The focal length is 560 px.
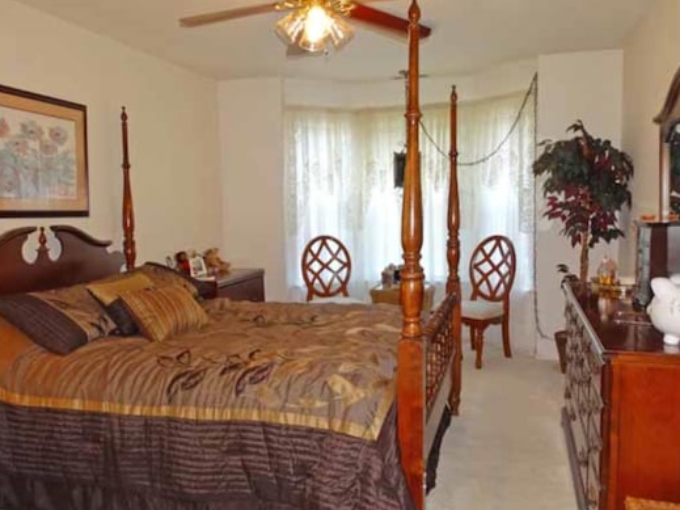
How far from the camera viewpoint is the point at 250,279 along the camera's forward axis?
4757 millimetres

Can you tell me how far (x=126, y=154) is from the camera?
3.83 meters

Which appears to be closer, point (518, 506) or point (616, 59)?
point (518, 506)

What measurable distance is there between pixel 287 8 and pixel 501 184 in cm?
325

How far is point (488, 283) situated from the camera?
16.6 feet

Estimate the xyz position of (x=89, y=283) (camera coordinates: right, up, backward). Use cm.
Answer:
(-141, -16, -318)

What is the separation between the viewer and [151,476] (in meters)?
2.25

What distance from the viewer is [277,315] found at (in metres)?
3.37

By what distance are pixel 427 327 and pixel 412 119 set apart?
3.23ft

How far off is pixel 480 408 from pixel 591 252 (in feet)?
5.77

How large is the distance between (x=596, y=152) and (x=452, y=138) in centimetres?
124

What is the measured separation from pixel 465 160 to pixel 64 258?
3542mm

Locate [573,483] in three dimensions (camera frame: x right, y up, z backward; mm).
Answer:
(1129, -1103, -2678)

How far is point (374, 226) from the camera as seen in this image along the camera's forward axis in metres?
5.68

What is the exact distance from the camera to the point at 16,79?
10.6 ft

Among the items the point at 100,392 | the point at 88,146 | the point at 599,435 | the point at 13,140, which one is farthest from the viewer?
the point at 88,146

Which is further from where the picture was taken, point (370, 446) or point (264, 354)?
point (264, 354)

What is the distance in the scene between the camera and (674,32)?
2977 millimetres

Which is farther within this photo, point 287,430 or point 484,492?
point 484,492

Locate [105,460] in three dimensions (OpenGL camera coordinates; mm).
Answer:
(-955, -838, -2294)

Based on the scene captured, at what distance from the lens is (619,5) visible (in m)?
3.43

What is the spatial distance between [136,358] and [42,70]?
2067 millimetres

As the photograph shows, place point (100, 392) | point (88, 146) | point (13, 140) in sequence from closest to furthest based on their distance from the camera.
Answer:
point (100, 392) < point (13, 140) < point (88, 146)
